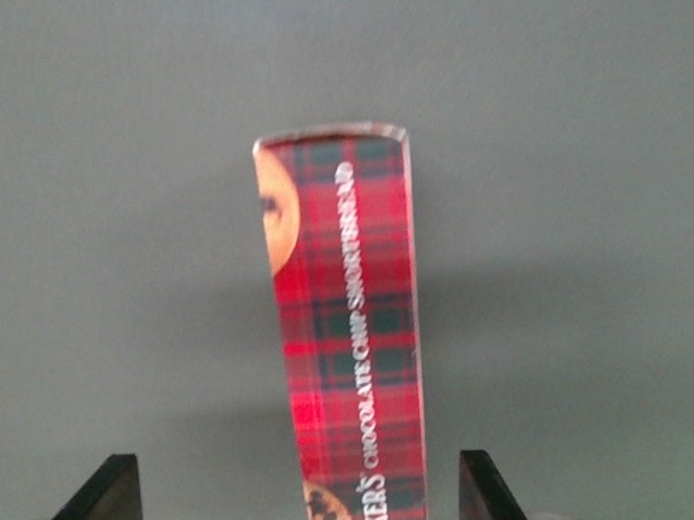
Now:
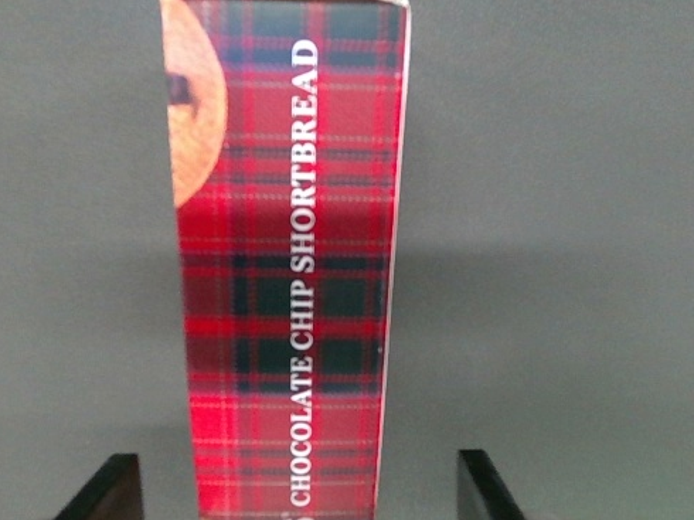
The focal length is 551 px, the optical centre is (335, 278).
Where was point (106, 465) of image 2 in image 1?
on the gripper
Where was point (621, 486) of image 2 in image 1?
[641, 452]
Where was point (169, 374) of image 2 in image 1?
[258, 392]
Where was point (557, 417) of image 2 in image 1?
[576, 397]
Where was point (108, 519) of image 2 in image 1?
on the gripper
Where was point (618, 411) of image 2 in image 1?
[627, 387]
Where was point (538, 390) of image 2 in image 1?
[556, 376]
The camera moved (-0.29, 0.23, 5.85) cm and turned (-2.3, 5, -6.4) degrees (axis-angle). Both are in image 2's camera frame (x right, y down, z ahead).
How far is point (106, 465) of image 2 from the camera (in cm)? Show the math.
Same point in image 1: it moves with the camera, so can't triangulate
Depth: about 14.0 cm
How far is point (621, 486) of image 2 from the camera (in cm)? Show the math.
Same point in image 1: (641, 452)
Lens distortion: small
Without the rotation = (641, 452) rotated by (2.3, -5, 6.4) degrees = (559, 450)
Disparity in x = 559 - 621 = -62 px
Pixels from centre = 559 - 335 = 224 px
Depth = (focal length * move right - pixels from centre * move ahead) / disparity = (551 * (-0.29) - 224 * 5.85) / (-62) = (-159.79 - 1310.4) / (-62) = -1470.19 / (-62) = 23.7 cm
